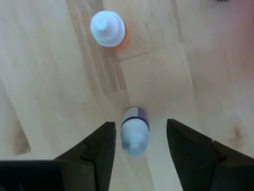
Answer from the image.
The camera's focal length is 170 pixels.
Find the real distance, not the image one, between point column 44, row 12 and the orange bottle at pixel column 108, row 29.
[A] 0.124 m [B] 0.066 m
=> B
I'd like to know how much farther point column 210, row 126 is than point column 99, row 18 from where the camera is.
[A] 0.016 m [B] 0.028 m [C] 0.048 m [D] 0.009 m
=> C
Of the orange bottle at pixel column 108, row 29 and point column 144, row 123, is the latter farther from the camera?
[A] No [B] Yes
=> B
